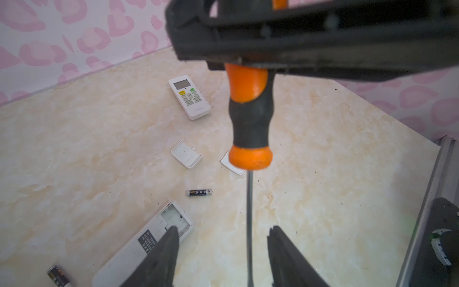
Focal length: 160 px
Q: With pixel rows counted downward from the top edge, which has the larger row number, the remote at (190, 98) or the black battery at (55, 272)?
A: The black battery.
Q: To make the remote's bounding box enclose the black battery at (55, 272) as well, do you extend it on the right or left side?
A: Left.
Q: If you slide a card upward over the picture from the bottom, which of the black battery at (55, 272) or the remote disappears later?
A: The remote.
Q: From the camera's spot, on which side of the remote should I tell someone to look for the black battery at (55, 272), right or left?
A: Left.
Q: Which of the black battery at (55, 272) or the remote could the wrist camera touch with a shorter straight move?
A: The black battery.
